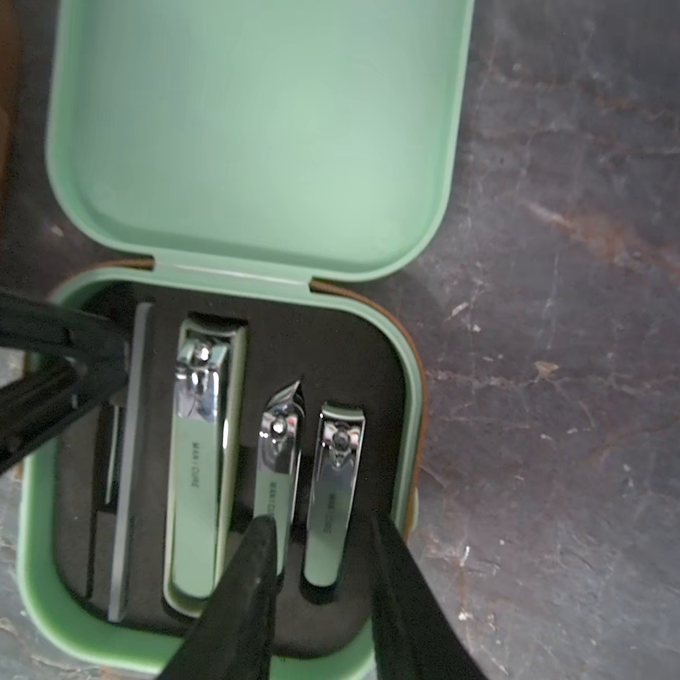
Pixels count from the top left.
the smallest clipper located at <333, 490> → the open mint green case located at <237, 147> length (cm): 10.2
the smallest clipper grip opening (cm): 1.4
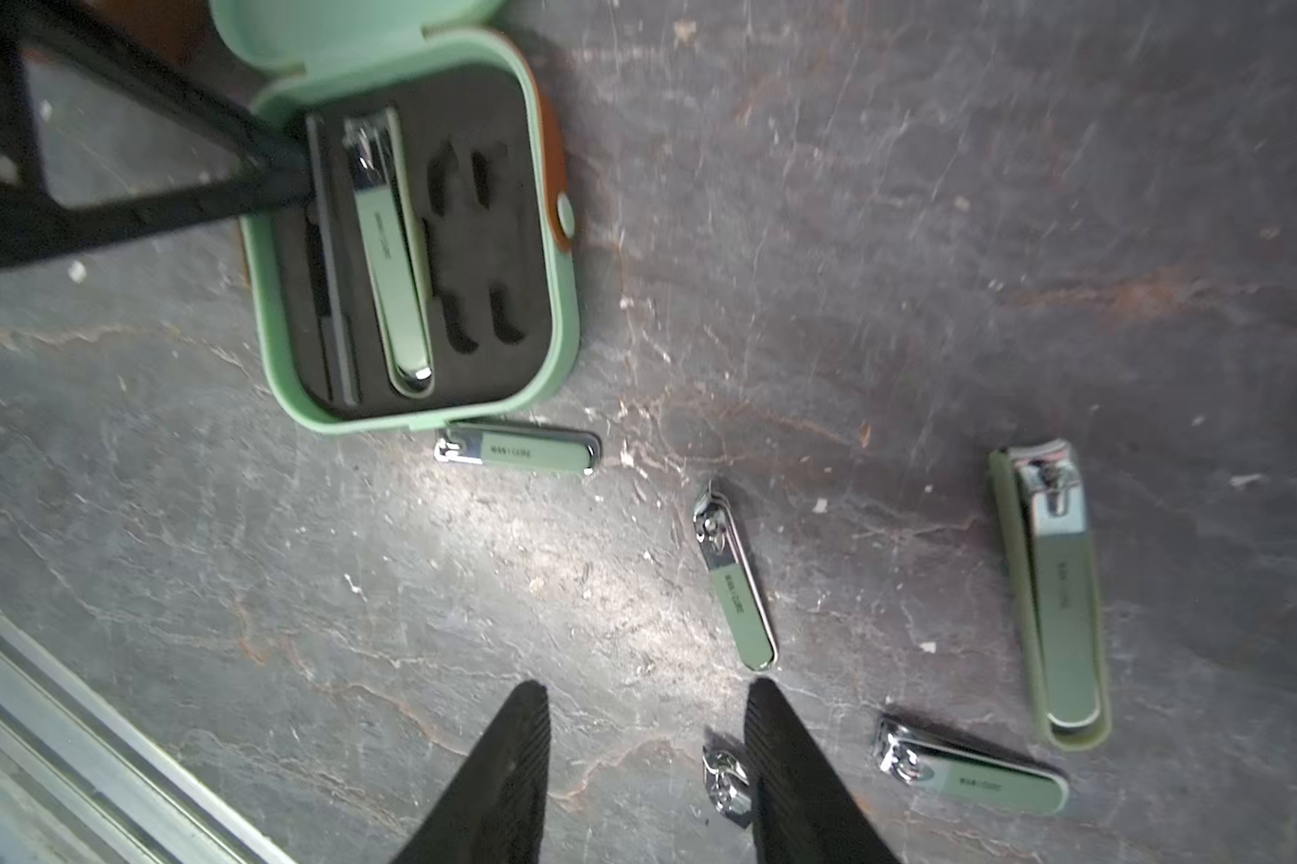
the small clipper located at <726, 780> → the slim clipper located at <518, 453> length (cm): 12.8
